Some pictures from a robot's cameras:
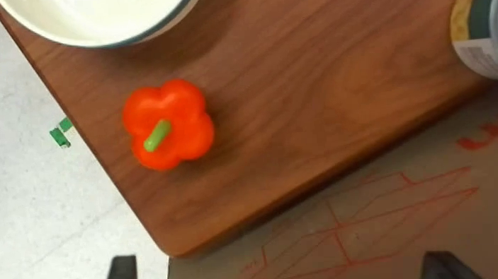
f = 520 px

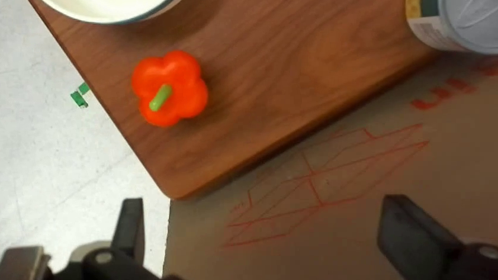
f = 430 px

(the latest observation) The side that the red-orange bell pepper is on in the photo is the left.
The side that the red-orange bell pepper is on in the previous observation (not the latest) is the left.
